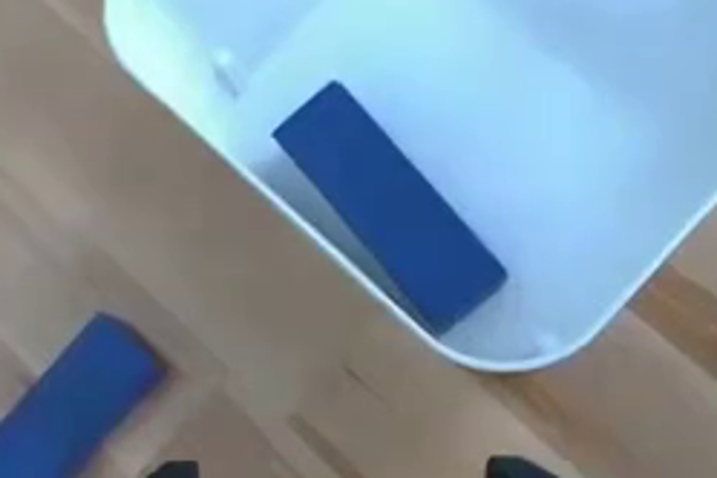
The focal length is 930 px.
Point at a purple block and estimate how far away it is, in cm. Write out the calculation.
Pixel: (393, 205)
Opposite edges: (303, 108), (474, 307)
Size in the image = sqrt((474 - 303)^2 + (307 - 108)^2) = 262 px
Physical size ≈ 7.5 cm
Depth = focal length * physical size / size in the image = 930 * 7.5 / 262 = 26.6 cm
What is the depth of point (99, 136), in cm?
30.2
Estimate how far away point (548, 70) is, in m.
0.27
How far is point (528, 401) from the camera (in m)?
0.26
